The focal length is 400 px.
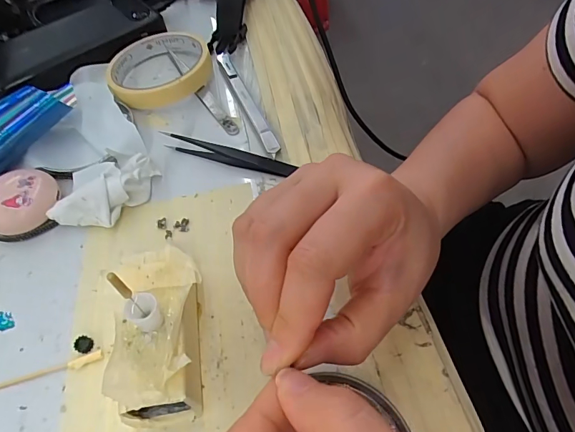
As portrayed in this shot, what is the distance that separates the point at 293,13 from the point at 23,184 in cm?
28.9

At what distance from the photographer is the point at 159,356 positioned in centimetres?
18.5

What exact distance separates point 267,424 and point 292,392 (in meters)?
0.014

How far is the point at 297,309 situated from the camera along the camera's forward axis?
142 mm

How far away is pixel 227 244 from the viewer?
258mm

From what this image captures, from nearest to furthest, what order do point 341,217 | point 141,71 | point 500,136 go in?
point 341,217
point 500,136
point 141,71

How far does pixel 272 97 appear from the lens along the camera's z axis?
0.327m

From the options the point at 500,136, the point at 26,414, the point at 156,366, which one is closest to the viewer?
the point at 156,366

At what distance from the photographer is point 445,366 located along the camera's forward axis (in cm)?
20.8

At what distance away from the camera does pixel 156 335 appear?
0.190 metres

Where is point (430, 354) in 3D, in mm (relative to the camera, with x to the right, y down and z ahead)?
(74, 72, 210)

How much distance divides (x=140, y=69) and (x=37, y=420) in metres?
0.289

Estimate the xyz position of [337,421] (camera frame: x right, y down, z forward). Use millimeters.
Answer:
(15, 59, 117)

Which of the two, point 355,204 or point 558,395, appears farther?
point 558,395

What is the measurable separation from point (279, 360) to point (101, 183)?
0.183 metres

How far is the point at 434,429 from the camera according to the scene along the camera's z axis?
0.629 ft

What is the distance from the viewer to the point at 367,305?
165mm

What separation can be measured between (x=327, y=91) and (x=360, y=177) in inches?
7.80

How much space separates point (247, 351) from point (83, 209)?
0.464 ft

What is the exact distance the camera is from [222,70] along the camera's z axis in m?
0.356

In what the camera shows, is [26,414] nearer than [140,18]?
Yes

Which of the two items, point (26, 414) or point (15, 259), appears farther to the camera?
point (15, 259)

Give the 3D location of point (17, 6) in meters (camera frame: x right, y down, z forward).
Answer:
(-0.261, -0.203, 0.390)
